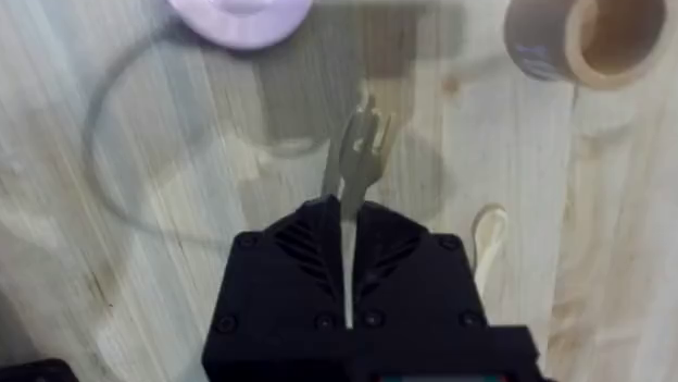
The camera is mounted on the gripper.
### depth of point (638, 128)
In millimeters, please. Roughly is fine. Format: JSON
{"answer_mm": 272}

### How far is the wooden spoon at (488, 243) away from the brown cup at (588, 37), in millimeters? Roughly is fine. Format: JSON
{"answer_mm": 151}

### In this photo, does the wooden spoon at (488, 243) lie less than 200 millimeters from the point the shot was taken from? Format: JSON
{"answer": false}

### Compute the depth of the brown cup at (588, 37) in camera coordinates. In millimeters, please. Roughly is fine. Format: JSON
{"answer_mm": 211}

